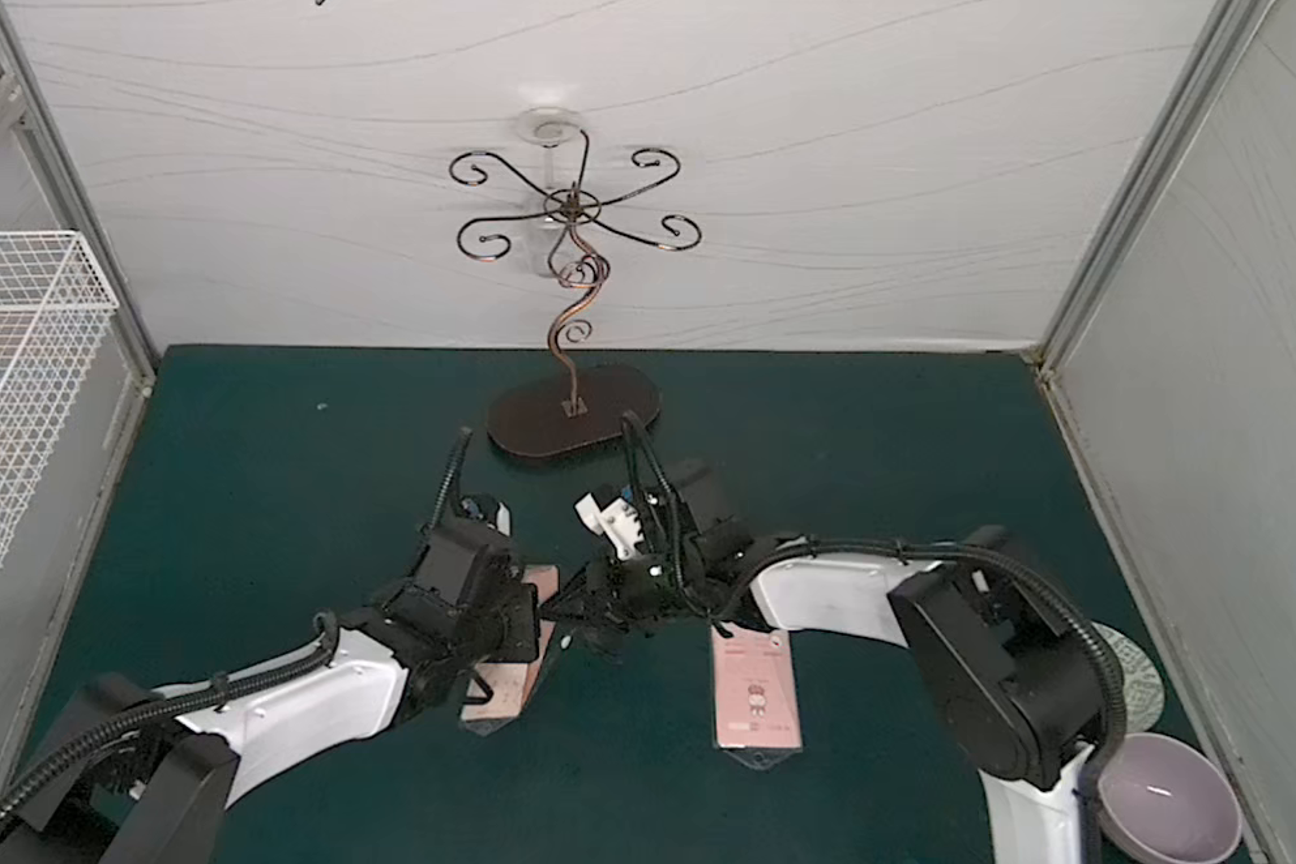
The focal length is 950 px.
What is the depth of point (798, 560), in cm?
71.0
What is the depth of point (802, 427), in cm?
117.9
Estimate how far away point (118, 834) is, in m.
0.447
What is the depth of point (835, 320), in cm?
123.3
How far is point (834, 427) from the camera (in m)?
1.179
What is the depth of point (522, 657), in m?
0.823
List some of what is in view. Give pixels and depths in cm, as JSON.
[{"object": "brown metal hook stand", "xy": [560, 416], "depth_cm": 115.9}]
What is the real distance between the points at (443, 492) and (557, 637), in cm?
26.3
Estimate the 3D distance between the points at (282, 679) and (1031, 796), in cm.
44.7
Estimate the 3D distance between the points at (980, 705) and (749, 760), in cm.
39.3
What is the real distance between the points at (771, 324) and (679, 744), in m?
0.565
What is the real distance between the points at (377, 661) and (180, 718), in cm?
16.0
